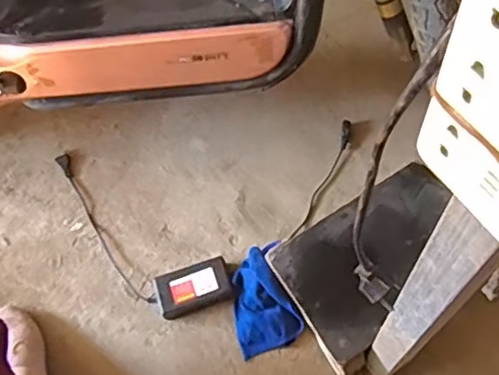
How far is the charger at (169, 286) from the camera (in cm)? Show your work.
Endpoints: (55, 161), (229, 279)
Actual size ~ 34.3 cm
Size in the image = sqrt((229 - 55)**2 + (279 - 161)**2) = 210 px
Focal length ~ 590 px
Distance = focal length * actual size / size in the image = 590 * 34.3 / 210 = 96.4 cm
